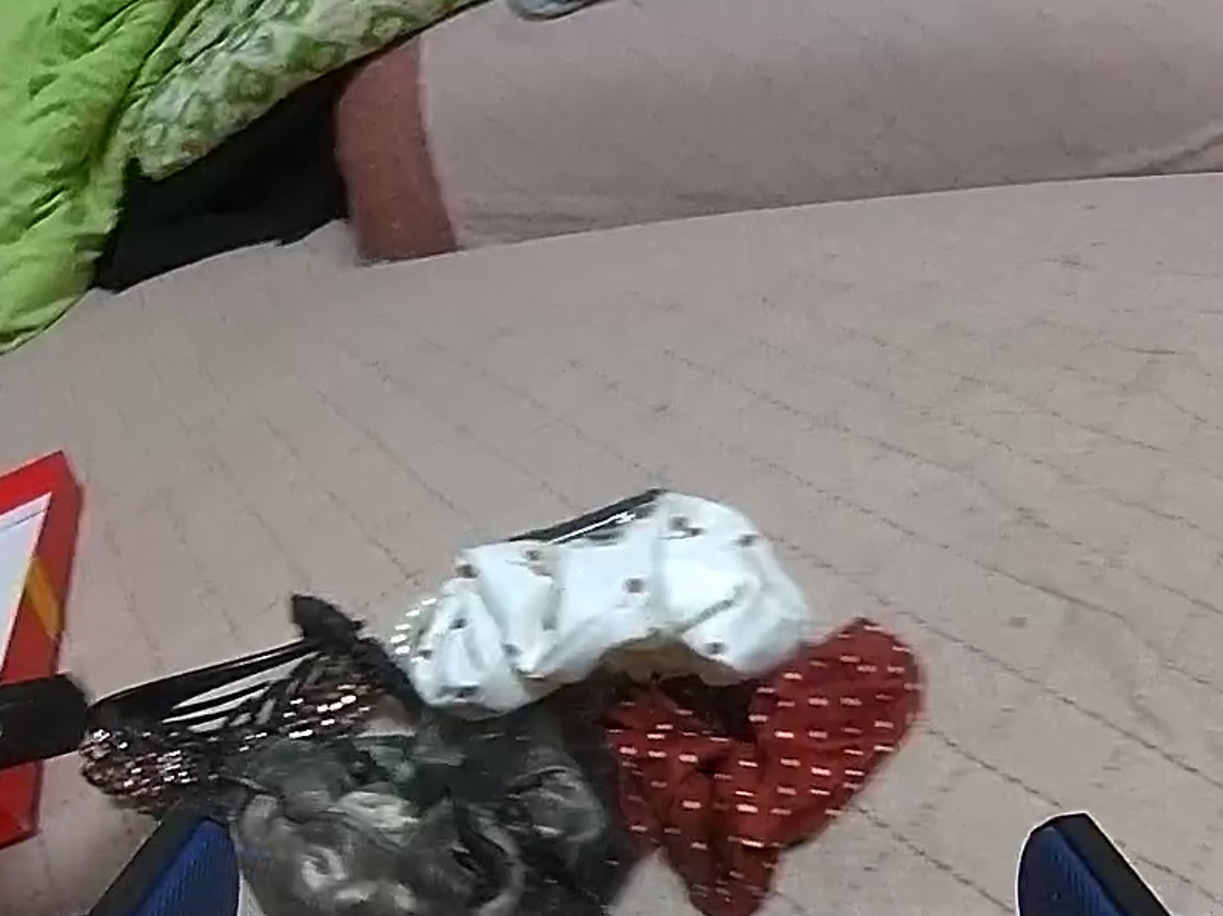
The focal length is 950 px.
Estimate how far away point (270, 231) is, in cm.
75.6
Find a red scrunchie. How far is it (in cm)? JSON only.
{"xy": [709, 792], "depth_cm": 20.3}
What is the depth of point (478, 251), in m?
0.664
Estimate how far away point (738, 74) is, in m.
0.603
